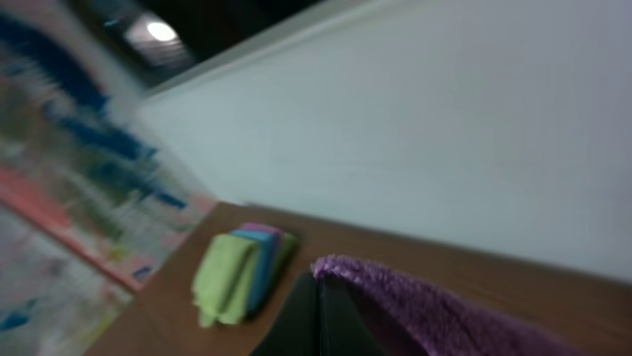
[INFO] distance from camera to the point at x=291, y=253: 68.1 centimeters
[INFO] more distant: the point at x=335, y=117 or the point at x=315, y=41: the point at x=335, y=117
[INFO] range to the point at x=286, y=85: 48.5 centimeters
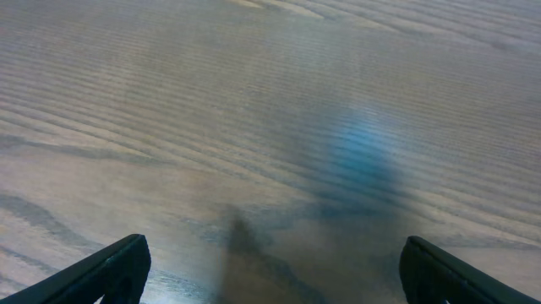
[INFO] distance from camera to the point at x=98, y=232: 17.4 centimeters
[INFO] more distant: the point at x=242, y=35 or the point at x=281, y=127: the point at x=242, y=35
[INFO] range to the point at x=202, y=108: 21.7 centimeters
